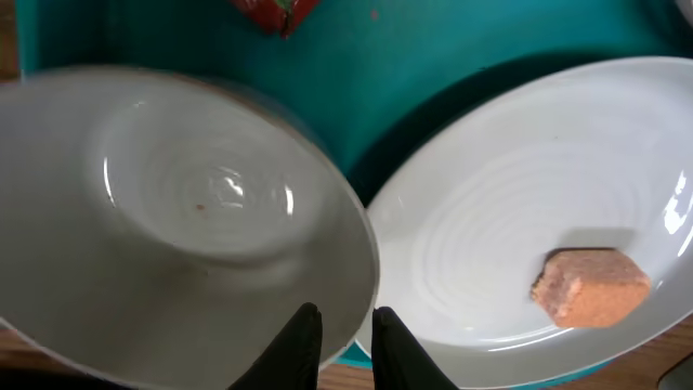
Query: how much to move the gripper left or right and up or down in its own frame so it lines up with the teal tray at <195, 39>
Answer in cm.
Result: left 4.7 centimeters and up 6.8 centimeters
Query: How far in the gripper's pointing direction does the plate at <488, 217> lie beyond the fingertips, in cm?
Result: roughly 6.7 centimeters
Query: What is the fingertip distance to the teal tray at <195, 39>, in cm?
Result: roughly 9.6 centimeters
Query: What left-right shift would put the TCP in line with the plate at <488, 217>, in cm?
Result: right 6.4 centimeters
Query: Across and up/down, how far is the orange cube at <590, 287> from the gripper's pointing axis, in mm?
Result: right 109 millimeters and down 33 millimeters
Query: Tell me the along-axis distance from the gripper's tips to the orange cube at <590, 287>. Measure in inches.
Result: roughly 2.0 inches
